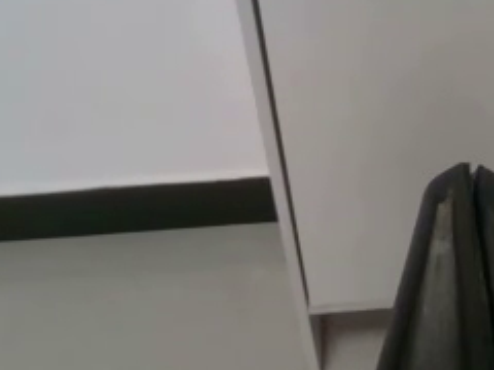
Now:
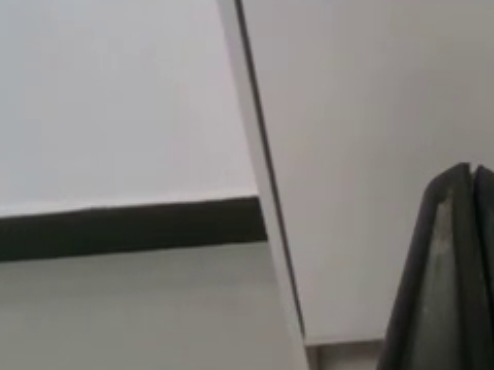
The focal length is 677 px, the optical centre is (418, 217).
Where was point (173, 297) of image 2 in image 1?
[181, 275]
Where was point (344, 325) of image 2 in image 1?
[349, 295]
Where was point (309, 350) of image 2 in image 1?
[314, 319]
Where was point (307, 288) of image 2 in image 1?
[313, 257]
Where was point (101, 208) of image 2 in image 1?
[111, 189]
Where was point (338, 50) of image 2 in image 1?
[344, 23]
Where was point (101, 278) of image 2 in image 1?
[111, 257]
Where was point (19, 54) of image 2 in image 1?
[33, 36]
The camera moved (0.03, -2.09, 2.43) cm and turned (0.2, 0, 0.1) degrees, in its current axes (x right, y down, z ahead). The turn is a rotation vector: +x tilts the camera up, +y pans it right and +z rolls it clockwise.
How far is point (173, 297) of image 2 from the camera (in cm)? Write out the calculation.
Match in image 1: (181, 275)
Lens distortion: small
Without the rotation = (181, 275) rotated by (-0.2, 0, -0.1) degrees = (181, 278)
Parallax in y = 278 - 297 = -19 px
Pixels from centre = 278 - 217 = 61 px
Depth = (focal length · move down - pixels from centre · move ahead) / parallax = (677 · (-2.09) - 61 · 2.43) / (-19) = (-1414.93 - 148.23) / (-19) = -1563.16 / (-19) = 82.3 cm
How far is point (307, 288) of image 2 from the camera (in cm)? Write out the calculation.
Match in image 1: (313, 257)
Lens distortion: small
Without the rotation = (313, 257) rotated by (-0.2, 0, -0.1) degrees = (313, 260)
Parallax in y = 260 - 288 = -28 px
Pixels from centre = 260 - 217 = 43 px
Depth = (focal length · move down - pixels from centre · move ahead) / parallax = (677 · (-2.09) - 43 · 2.43) / (-28) = (-1414.93 - 104.49) / (-28) = -1519.42 / (-28) = 54.3 cm
